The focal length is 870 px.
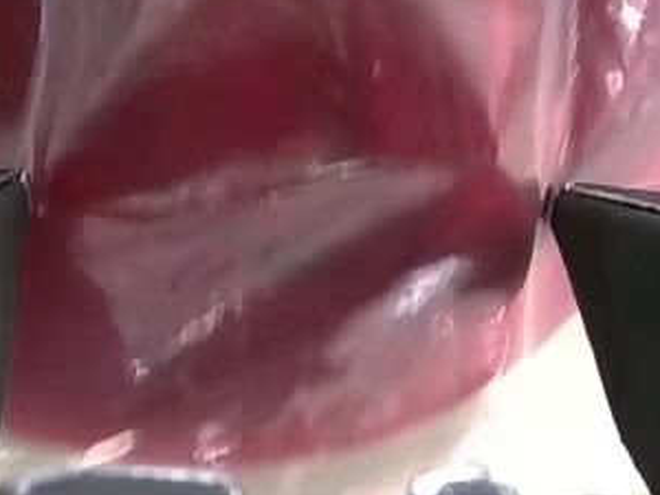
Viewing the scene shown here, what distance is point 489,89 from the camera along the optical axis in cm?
10.0

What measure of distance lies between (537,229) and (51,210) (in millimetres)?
58

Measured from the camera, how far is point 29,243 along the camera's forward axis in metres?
0.10

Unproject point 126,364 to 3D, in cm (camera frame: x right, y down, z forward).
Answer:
(-2.4, 1.4, 10.3)

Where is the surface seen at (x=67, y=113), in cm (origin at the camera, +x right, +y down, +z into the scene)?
(-3.0, -1.5, 9.5)

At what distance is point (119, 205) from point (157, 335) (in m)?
0.02

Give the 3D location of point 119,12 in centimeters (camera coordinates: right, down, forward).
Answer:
(-2.3, -2.6, 9.1)

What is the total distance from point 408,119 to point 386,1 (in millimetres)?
14

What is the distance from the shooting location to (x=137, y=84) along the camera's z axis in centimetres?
9.3

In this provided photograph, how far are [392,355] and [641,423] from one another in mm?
30

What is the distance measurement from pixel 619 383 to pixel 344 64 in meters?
0.04

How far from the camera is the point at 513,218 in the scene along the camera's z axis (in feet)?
0.35

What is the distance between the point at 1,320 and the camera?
85mm

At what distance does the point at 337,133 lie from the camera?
99 millimetres

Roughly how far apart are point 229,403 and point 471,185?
3.9cm

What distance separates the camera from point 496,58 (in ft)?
0.32

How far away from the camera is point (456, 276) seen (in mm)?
107

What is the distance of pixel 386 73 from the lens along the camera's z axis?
0.10 m
